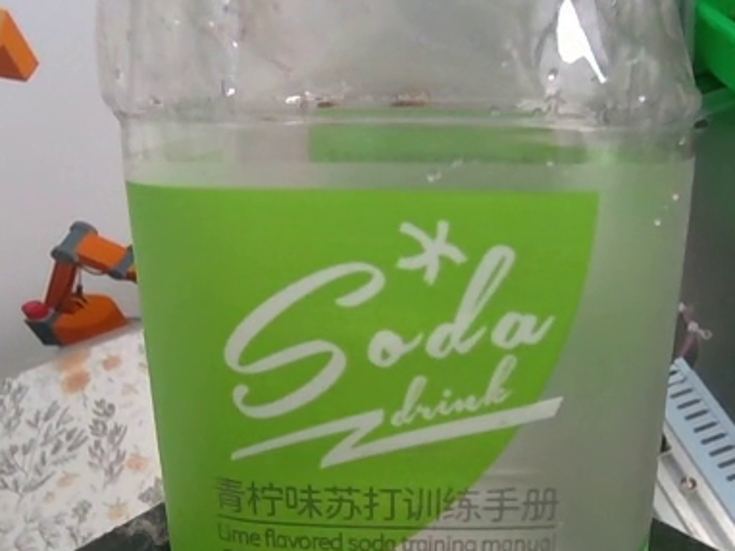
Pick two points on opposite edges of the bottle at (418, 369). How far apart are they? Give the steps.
Physical span ≈ 5.1 cm
Opposite edges: (149, 369), (666, 369)
Apparent span = 666 - 149 = 517 px
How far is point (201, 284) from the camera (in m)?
0.068
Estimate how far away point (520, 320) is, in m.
0.066
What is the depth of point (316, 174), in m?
0.063
